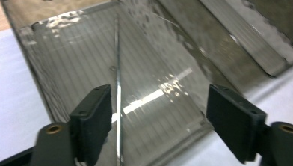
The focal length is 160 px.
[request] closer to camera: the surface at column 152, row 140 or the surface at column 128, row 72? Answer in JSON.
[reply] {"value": "surface at column 152, row 140"}
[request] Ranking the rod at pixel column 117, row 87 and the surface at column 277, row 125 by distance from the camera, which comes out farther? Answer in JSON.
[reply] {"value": "rod at pixel column 117, row 87"}
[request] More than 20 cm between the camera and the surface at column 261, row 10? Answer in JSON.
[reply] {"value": true}
